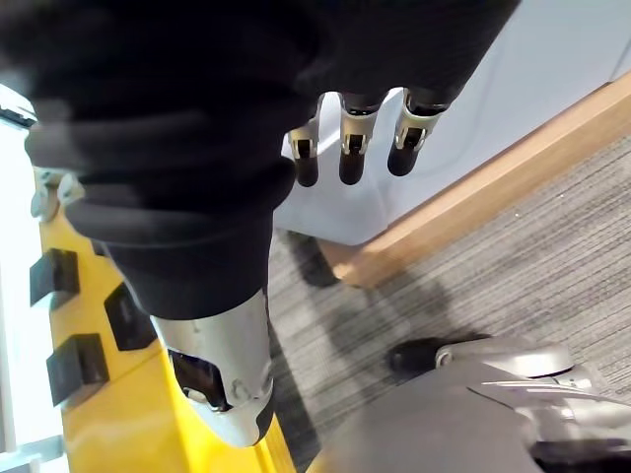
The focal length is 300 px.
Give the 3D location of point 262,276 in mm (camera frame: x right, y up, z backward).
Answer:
(-10, -7, -67)

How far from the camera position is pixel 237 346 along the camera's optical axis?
66mm

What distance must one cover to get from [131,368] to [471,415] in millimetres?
590

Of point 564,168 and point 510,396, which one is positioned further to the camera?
point 564,168

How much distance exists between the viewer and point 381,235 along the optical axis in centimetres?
44.2

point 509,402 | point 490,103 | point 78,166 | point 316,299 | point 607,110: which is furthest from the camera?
point 316,299

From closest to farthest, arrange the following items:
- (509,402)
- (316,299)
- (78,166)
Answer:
(78,166) < (509,402) < (316,299)

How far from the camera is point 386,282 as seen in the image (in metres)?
0.61

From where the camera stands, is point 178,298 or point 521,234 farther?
point 521,234

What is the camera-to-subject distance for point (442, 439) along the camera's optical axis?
0.14 meters

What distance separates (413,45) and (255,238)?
4.6cm

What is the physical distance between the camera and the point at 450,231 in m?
0.52

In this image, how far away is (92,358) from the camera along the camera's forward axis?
1.915 ft

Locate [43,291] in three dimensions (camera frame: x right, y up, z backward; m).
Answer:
(-0.567, -0.099, -0.643)

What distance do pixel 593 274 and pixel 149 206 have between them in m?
0.65

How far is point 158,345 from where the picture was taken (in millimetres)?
544

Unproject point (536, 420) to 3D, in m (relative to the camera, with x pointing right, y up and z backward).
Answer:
(0.135, -0.103, -0.175)

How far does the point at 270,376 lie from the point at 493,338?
559 millimetres

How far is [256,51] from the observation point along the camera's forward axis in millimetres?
44

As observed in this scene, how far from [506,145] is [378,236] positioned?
201 millimetres

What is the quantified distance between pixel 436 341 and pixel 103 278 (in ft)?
2.26

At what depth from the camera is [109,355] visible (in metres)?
0.59
